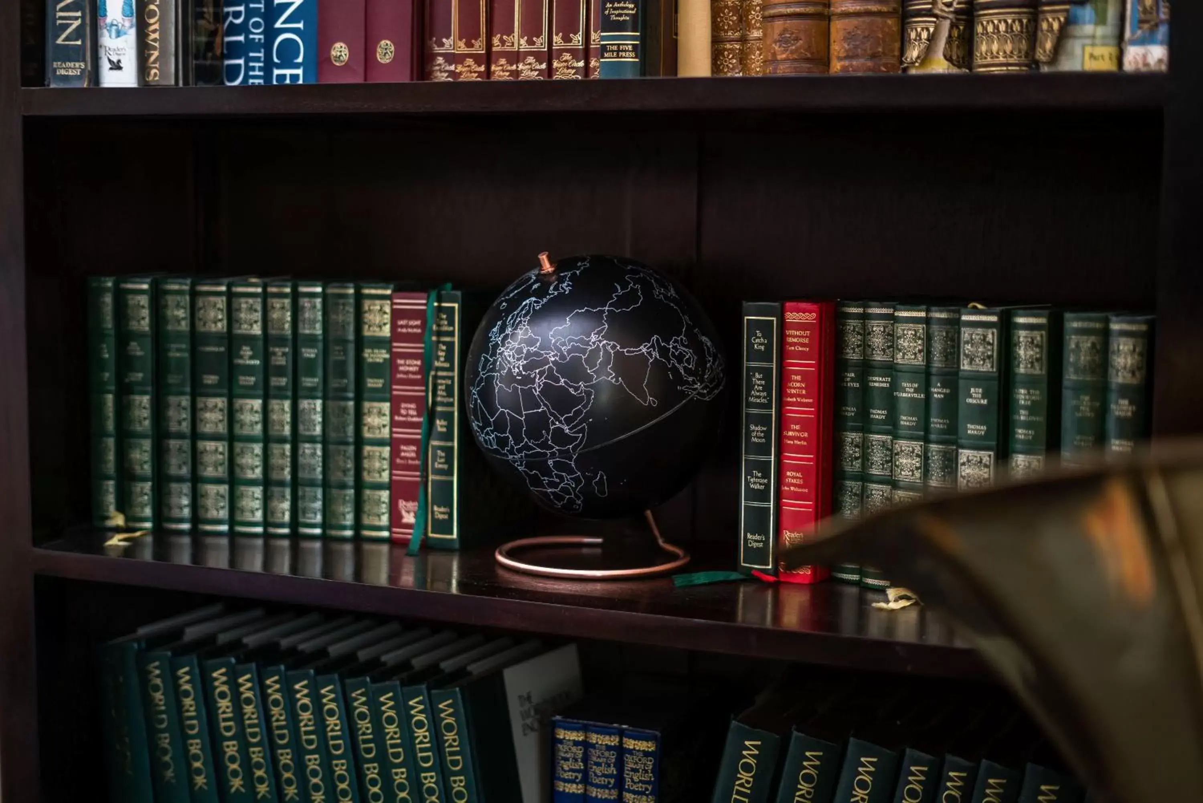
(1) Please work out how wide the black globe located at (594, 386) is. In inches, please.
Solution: Around 7.2in, I'd say.
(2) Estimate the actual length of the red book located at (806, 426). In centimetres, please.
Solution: About 19.9cm, I think.
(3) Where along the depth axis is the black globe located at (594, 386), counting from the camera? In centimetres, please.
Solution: 141.3cm or so.
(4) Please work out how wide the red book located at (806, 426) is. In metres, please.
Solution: Probably around 0.034m.
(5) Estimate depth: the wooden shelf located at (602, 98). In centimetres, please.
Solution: 138.1cm, roughly.
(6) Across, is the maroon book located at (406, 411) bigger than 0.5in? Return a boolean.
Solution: True
